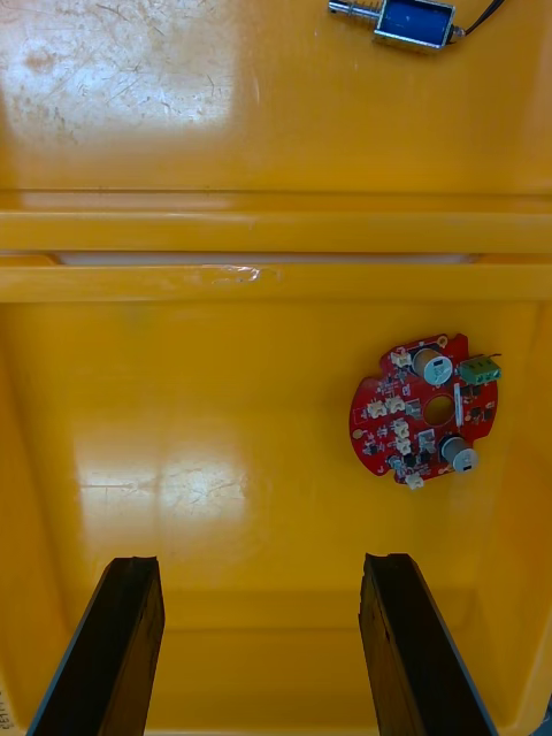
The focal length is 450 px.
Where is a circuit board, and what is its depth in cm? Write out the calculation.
Location: (397, 420)
Edges: (356, 452), (465, 381)
Size in the image = √((465 − 356)² + (452 − 381)²) = 130 px
Physical size ≈ 7.4 cm
Distance from the camera = focal length × physical size / size in the image = 450 × 7.4 / 130 = 25.6 cm
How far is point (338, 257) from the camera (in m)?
0.177
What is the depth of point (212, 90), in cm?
20.9
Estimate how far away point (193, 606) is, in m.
0.329
